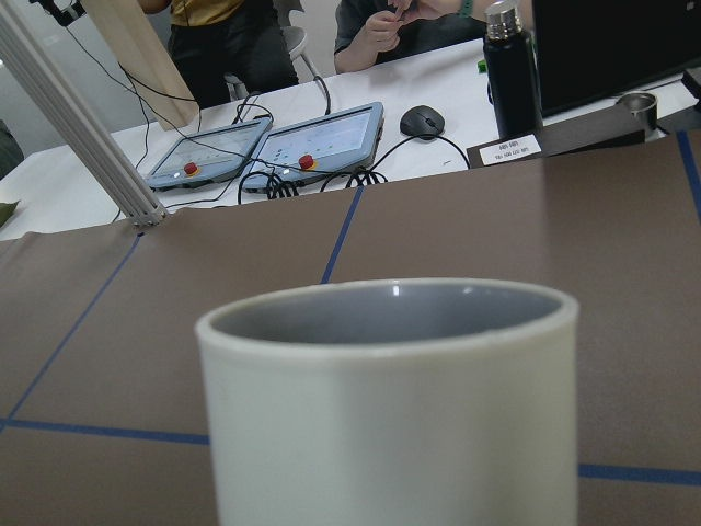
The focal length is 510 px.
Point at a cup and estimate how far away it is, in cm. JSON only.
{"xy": [390, 416], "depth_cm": 9.5}
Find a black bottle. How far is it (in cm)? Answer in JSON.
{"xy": [513, 67], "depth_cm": 73.9}
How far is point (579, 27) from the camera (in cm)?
58.7
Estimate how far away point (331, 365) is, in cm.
9.5
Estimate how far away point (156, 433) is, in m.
0.54
